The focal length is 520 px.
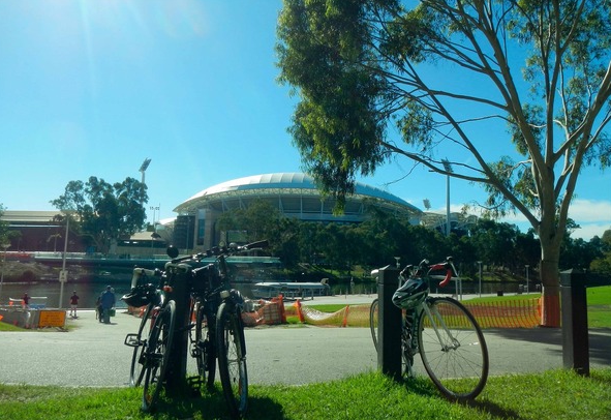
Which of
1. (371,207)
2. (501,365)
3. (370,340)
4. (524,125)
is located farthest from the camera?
(371,207)

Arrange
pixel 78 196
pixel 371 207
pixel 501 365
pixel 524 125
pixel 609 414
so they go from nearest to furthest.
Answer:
1. pixel 609 414
2. pixel 501 365
3. pixel 524 125
4. pixel 371 207
5. pixel 78 196

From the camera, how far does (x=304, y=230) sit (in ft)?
232

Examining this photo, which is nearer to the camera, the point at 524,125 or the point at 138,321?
the point at 524,125

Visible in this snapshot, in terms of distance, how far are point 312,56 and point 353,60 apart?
3.92 feet

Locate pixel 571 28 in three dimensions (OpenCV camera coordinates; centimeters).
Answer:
(787, -537, 1535)

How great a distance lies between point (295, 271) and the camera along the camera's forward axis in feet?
230

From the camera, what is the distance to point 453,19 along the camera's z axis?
14.1 m

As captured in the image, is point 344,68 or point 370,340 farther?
point 344,68

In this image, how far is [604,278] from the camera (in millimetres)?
72335

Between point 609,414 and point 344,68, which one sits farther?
point 344,68

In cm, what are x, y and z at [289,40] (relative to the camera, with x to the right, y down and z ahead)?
(-46, -502, 1538)

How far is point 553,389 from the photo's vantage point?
4.44 m

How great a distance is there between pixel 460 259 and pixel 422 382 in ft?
217

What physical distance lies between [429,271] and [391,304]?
482 mm

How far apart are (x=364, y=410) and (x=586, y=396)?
1941mm

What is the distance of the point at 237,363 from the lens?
3.85m

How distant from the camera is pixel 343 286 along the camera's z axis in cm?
6767

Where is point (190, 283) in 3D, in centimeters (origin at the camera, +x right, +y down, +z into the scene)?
(-96, 62, 431)

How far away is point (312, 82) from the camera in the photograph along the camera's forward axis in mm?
15070

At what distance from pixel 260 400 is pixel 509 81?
13.2 metres

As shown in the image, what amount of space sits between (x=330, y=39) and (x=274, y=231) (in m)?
53.4

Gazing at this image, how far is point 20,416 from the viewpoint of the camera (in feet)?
12.5
